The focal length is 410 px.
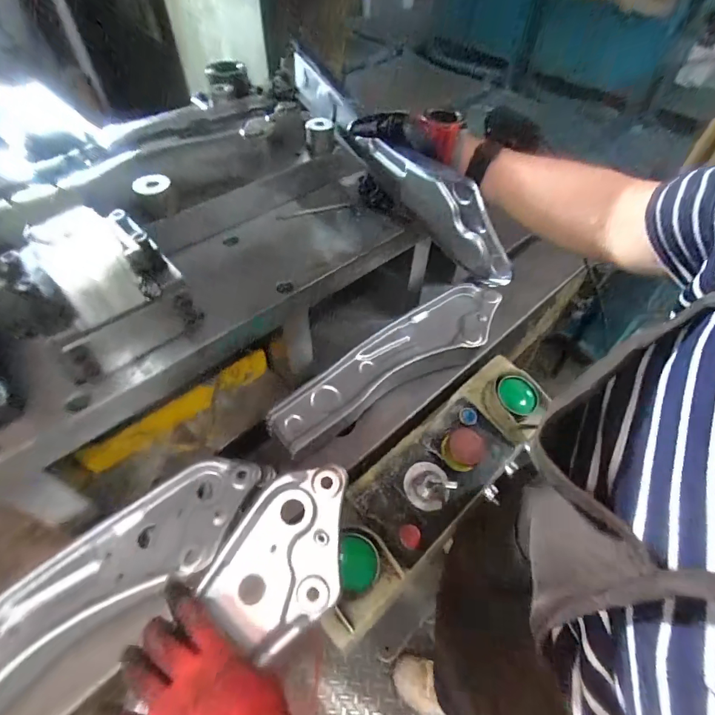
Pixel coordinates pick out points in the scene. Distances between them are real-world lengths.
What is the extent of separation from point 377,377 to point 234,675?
1.316 ft

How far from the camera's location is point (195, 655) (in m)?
0.326

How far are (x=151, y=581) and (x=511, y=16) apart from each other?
725 mm

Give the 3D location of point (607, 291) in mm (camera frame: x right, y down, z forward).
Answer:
(586, -156, 955)

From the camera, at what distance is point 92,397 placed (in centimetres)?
39.0

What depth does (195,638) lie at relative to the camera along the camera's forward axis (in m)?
0.334

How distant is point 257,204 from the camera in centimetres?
56.3

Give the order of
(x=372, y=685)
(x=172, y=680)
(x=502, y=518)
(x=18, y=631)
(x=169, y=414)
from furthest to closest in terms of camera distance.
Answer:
(x=372, y=685) → (x=502, y=518) → (x=169, y=414) → (x=18, y=631) → (x=172, y=680)

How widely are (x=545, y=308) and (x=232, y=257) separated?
680 mm

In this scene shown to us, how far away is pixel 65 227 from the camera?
0.389m

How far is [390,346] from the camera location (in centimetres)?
66.1

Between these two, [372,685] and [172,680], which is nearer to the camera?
[172,680]

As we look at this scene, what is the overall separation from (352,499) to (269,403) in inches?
7.50

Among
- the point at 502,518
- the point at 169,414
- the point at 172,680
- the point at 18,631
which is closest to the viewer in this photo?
the point at 172,680

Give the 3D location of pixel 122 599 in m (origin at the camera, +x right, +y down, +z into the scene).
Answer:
(-0.248, 0.255, 0.430)

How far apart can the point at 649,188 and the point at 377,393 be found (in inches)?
16.45

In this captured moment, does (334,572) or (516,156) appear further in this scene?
(516,156)

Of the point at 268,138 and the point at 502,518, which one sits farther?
the point at 502,518

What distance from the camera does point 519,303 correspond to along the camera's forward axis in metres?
0.900

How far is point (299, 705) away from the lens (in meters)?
1.015

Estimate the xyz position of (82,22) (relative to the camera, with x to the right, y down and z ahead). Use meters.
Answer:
(-0.940, -1.145, 1.393)

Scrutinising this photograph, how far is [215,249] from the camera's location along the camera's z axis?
1.760 feet

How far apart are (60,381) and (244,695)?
0.324 metres
